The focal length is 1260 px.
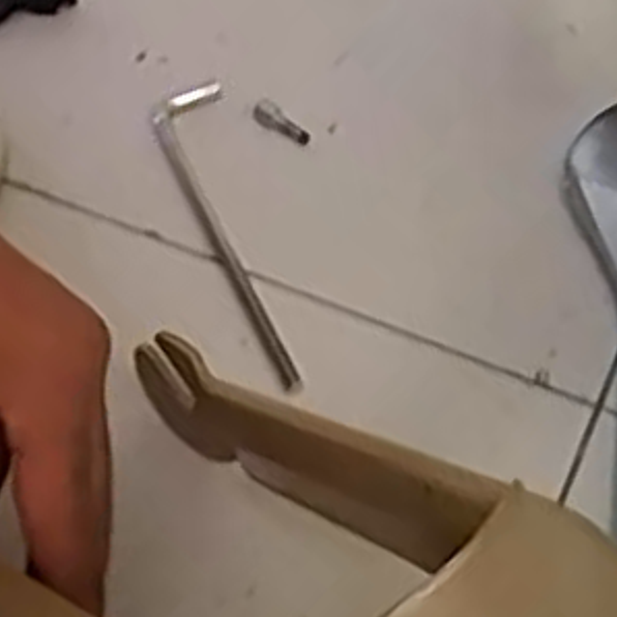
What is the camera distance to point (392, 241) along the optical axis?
46.5cm

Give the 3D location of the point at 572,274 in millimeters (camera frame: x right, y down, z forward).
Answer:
(95, -12, 449)

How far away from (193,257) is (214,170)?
0.036 meters

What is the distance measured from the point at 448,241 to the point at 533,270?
0.111 ft

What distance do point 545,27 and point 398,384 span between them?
17.6cm

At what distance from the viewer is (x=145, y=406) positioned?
0.436 meters

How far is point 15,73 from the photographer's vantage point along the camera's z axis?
51.8 cm

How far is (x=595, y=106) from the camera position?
1.586 feet

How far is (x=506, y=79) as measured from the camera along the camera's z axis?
50.0cm

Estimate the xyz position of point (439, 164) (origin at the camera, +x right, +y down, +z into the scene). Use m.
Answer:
(0.051, -0.055, 0.483)

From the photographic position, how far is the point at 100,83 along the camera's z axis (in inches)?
20.15

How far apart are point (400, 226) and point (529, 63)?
0.094 metres

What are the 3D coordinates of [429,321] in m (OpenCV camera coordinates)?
(0.043, 0.005, 0.445)

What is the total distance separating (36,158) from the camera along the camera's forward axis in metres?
0.492

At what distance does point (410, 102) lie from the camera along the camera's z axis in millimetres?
495

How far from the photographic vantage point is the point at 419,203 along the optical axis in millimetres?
475

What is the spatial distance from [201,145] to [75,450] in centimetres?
18.1

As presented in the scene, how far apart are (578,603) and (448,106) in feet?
0.938
